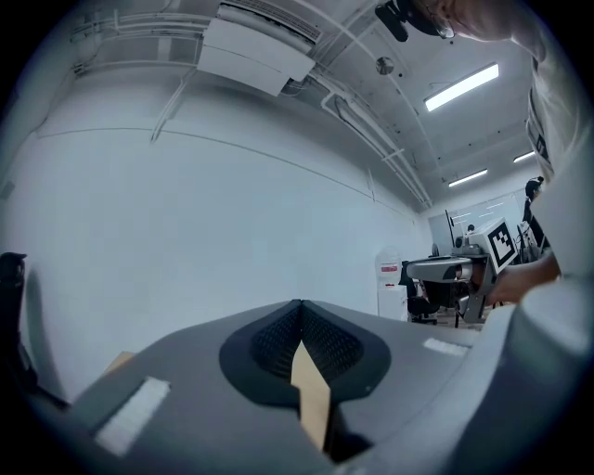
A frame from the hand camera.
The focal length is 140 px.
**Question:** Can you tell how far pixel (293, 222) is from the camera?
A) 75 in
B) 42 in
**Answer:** B) 42 in

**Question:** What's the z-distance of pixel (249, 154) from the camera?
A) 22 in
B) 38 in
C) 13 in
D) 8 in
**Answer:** B) 38 in

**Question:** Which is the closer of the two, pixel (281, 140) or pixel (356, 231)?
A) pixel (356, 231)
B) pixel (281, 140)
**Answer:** B) pixel (281, 140)

